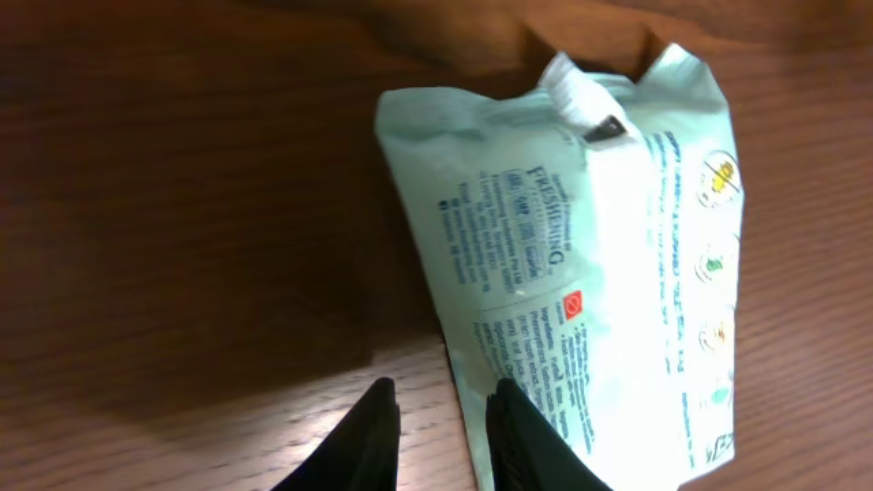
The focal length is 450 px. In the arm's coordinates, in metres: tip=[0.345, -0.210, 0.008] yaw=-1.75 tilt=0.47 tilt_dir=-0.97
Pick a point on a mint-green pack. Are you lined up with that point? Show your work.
Mint-green pack: pixel (570, 188)
Spot straight below the gripper: (409, 368)
Offset right in the picture ≈ 0.028 m
Offset up in the picture ≈ 0.046 m
Picture right, in the arm's axes = (cos(yaw), sin(yaw)) = (cos(-1.75), sin(-1.75)) = (-0.178, -0.984)
Picture up, in the arm's axes = (-sin(yaw), cos(yaw)) = (0.984, -0.178)
Move = offset right × picture right + offset up × picture up = 0.028 × (-0.178, -0.984) + 0.046 × (0.984, -0.178) = (0.040, -0.036) m
New position = tip + move = (0.345, -0.210) + (0.040, -0.036) = (0.385, -0.246) m
Distance to move = √(0.040² + (-0.036)²) = 0.054 m
Lined up (within 0.02 m)? 0.054 ≥ 0.02, so no
